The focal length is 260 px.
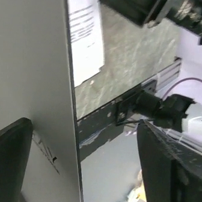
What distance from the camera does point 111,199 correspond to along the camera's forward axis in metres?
0.854

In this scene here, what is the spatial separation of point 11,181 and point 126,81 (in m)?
0.549

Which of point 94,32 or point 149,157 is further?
point 94,32

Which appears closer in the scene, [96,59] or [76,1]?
[76,1]

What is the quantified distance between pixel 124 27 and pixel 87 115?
20.2cm

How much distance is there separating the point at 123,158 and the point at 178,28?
0.432 meters

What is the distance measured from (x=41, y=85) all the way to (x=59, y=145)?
0.106 feet

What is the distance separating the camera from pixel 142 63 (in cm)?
67.4

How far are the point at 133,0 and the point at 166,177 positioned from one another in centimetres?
34.6

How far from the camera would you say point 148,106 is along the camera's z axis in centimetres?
67.8

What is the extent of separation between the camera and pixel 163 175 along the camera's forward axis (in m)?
0.096

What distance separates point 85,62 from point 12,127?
366 millimetres

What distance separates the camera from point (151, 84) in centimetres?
76.3

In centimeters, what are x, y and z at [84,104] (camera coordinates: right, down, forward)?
(-3.5, 0.6, 53.1)

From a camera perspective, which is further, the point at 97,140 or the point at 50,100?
the point at 97,140

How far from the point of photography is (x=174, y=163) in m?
0.086

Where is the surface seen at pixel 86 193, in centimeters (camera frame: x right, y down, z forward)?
(-3.8, 24.3, 69.0)

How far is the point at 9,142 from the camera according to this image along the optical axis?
11.1cm

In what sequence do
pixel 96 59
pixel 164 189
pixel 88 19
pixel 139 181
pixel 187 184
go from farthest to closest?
1. pixel 139 181
2. pixel 96 59
3. pixel 88 19
4. pixel 164 189
5. pixel 187 184

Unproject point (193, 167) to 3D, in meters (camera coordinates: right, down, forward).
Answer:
(0.029, 0.021, 0.082)

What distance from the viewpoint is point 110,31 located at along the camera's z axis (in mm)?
508

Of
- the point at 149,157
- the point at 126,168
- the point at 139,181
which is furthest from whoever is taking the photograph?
the point at 139,181

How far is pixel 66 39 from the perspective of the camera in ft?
0.305
